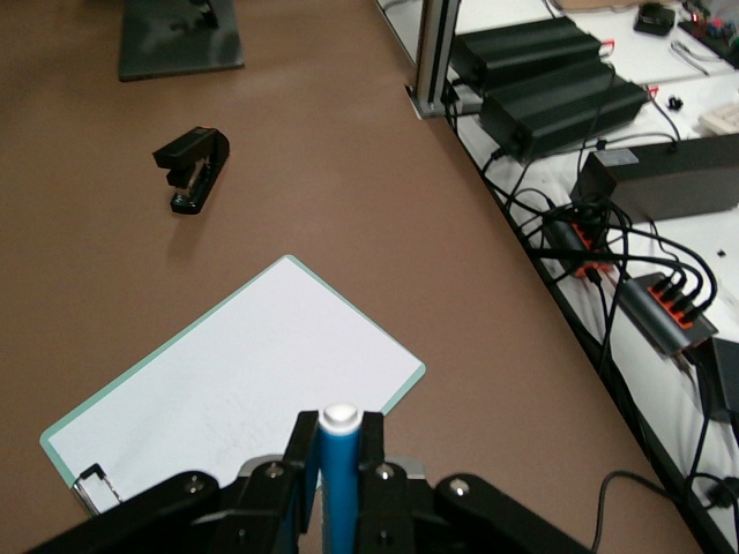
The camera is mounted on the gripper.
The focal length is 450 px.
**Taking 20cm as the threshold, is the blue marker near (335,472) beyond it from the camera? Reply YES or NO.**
NO

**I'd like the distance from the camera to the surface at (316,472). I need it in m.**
0.15m from the camera.

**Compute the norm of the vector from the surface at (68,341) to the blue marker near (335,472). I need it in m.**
~0.45m

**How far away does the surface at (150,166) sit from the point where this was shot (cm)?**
About 64cm from the camera.

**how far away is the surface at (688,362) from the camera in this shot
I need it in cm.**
49cm from the camera.

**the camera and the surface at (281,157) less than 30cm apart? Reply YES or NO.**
NO

